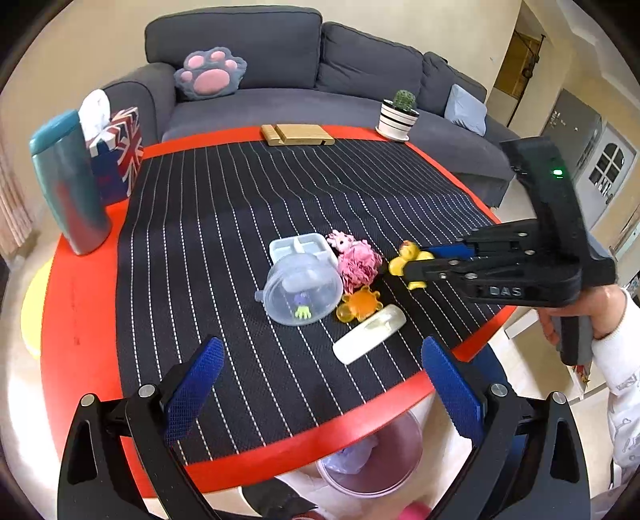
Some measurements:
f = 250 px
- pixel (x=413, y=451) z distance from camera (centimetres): 36.6
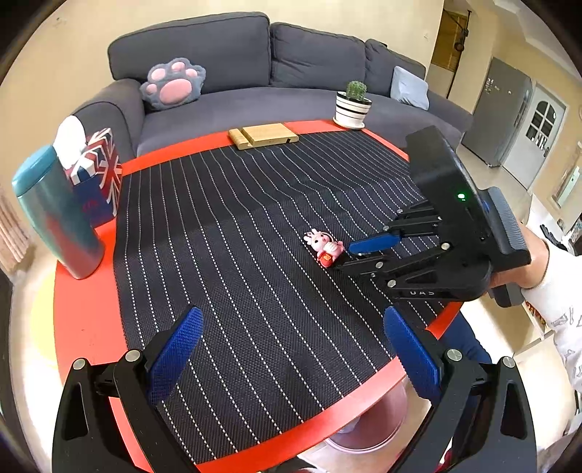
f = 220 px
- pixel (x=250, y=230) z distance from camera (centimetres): 25.8
